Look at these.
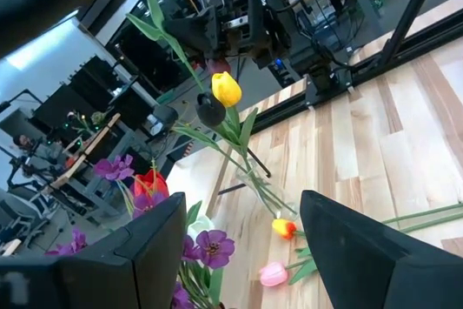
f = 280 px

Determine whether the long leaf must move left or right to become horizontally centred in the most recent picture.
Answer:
Right.
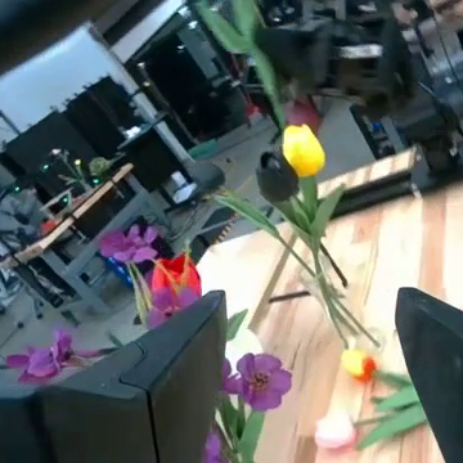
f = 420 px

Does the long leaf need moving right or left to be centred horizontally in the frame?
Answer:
Left.
